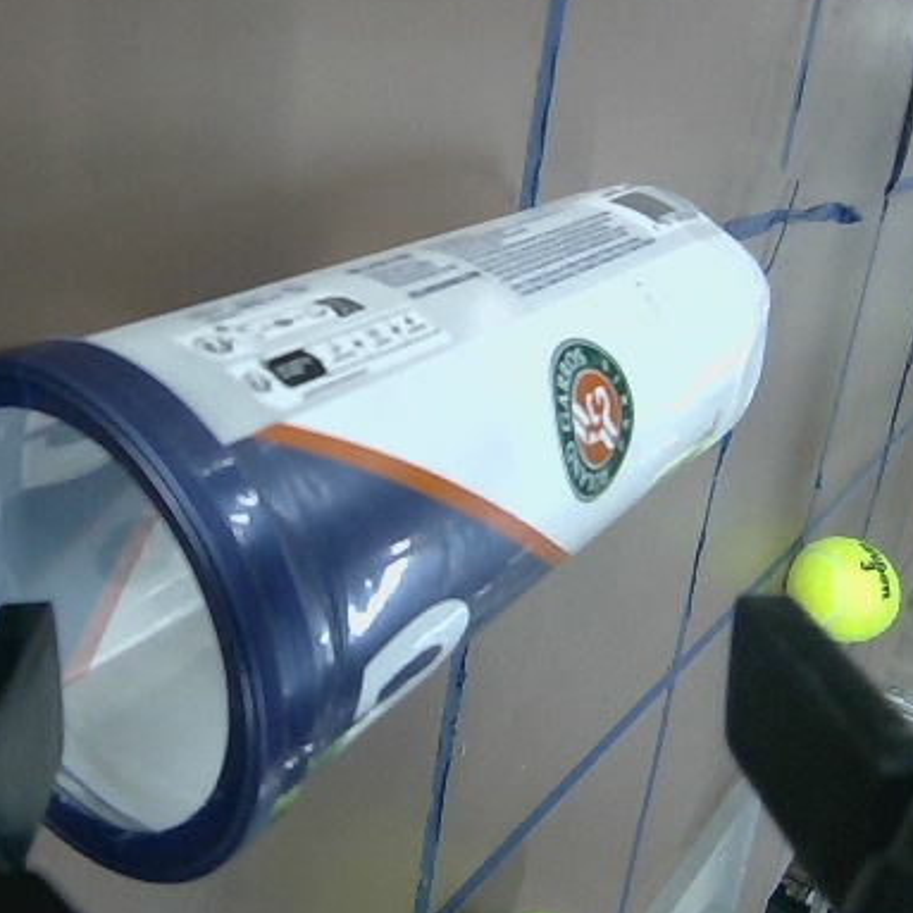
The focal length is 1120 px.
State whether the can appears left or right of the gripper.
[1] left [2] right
[1] left

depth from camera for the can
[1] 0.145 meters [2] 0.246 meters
[1] 0.145 meters

